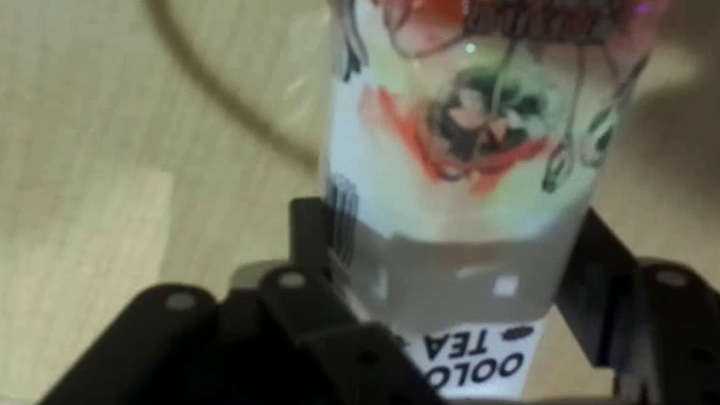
Please report the distance between the lens and the bottle located at (492,113). Give it in cm. Roughly is fine. Say it as you would aloud.
thirteen centimetres
Taking 30 centimetres as the threshold, is the point at (133,198) beyond it from the camera?
no
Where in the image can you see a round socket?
not in the image
